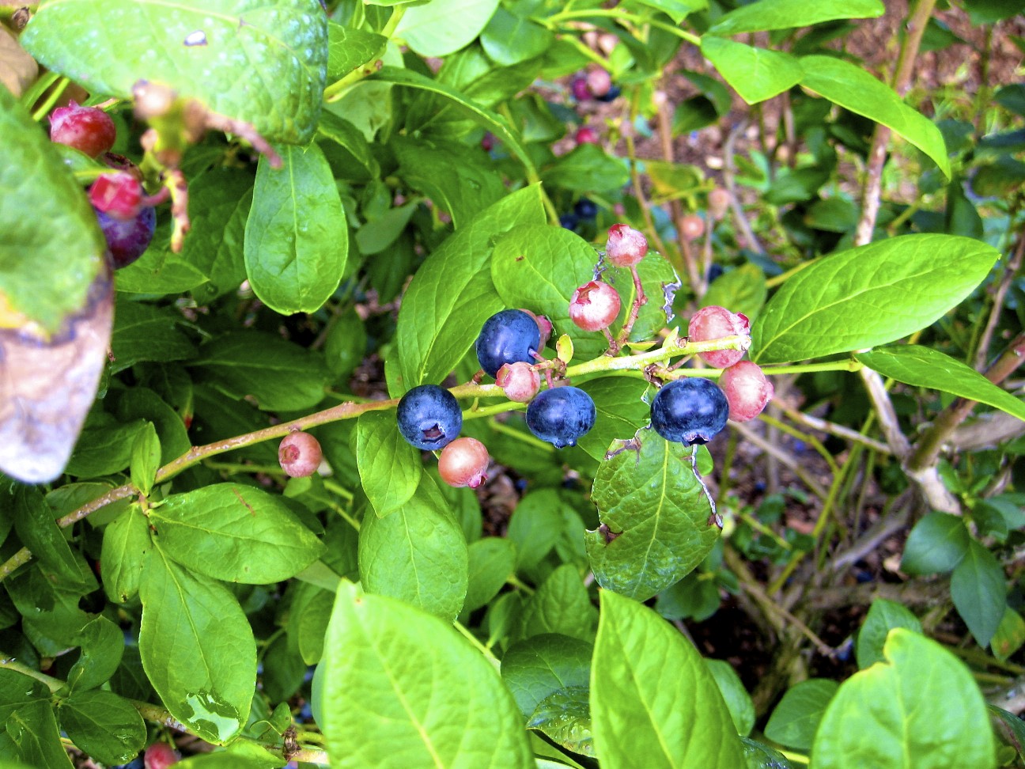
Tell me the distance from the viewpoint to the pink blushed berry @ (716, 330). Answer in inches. ~8 in.
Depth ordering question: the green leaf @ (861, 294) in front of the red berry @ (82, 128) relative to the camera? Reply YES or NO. NO.
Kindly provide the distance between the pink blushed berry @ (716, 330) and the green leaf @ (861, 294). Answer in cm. ~4 cm.
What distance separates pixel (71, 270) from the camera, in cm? ~15 cm.
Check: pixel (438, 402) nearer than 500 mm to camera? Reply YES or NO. YES.
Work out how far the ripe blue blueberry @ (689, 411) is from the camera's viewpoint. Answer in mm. ~203 mm.
